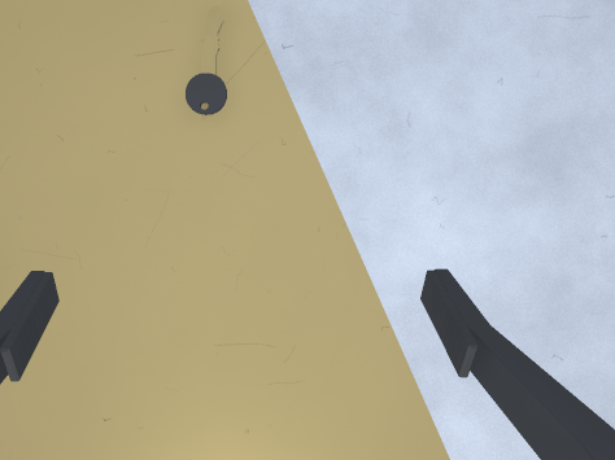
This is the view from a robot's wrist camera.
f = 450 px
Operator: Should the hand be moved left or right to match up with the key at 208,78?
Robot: Left for the key at 208,78.
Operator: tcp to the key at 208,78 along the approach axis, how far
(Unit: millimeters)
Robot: Something like 110 mm.
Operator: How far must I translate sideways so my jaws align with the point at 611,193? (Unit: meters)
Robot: Should be 0.169 m to the right.
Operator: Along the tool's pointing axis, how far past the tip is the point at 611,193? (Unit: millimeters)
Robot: Something like 76 mm.
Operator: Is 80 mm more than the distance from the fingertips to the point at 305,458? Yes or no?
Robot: no
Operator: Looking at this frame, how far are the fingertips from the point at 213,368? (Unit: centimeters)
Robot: 9.8 cm in a straight line.
